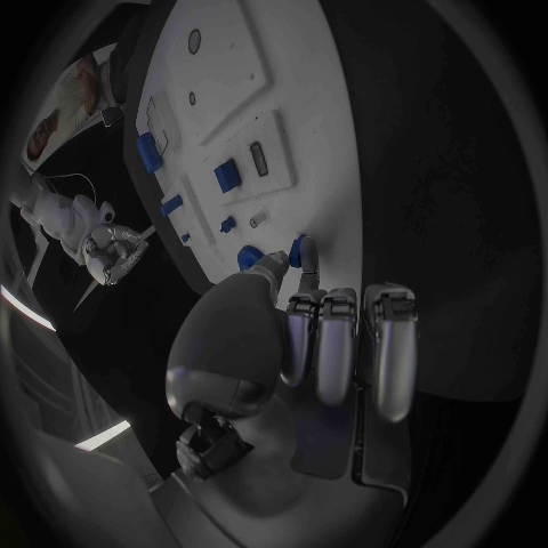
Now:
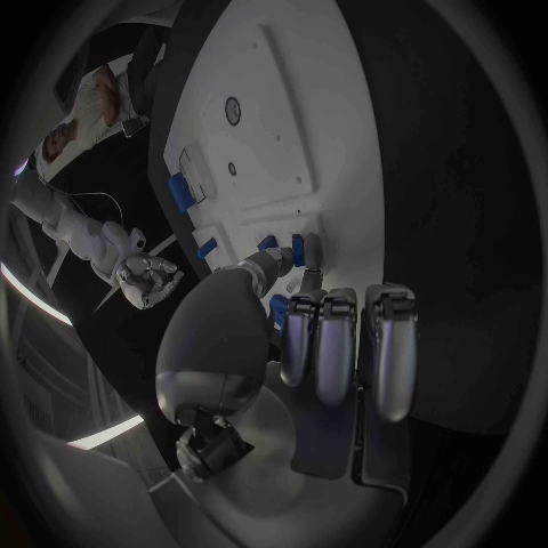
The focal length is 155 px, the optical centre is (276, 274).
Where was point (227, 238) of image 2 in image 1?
[192, 190]
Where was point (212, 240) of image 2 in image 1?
[178, 197]
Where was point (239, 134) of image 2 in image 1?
[198, 59]
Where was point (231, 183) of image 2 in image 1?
[191, 115]
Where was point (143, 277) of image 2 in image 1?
[107, 251]
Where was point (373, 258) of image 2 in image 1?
[345, 148]
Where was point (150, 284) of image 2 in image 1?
[114, 258]
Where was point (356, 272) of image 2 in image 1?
[327, 175]
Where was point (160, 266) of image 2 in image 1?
[123, 235]
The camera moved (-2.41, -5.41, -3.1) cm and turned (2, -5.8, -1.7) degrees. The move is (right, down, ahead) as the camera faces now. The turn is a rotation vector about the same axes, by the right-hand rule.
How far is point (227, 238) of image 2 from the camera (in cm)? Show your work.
In image 1: (192, 190)
Lens distortion: too large to triangulate
Depth by eye ≈ 26.3 cm
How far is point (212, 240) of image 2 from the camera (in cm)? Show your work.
In image 1: (178, 197)
Lens distortion: too large to triangulate
Depth by eye ≈ 27.0 cm
